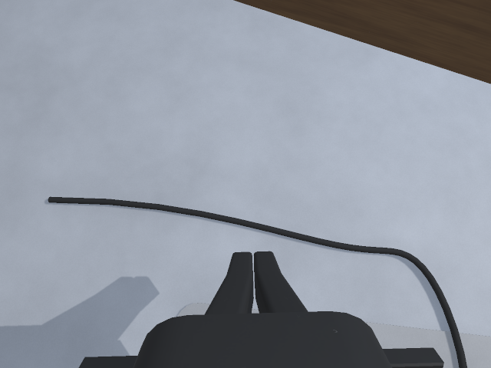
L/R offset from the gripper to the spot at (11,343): Left by 15.9 centimetres
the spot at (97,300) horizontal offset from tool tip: Left by 10.5 centimetres
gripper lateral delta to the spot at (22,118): Left by 18.9 centimetres
